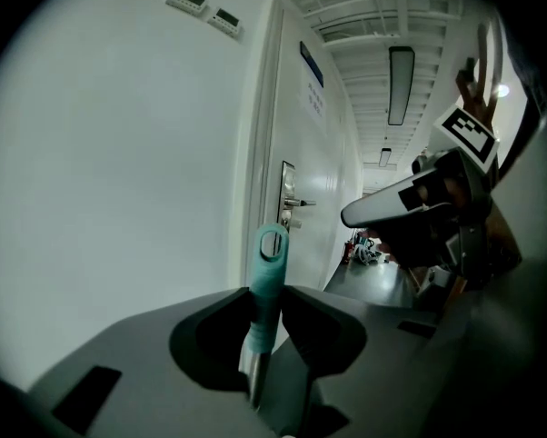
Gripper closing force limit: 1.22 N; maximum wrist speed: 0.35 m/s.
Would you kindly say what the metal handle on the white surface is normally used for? Opening and closing a door.
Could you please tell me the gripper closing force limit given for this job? The gripper closing force limit is 1.22 N.
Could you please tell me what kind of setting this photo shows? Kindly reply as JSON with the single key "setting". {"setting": "indoor corridor"}
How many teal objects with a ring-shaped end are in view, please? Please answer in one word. One
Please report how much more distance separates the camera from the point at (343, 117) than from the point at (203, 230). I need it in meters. about 0.806 m
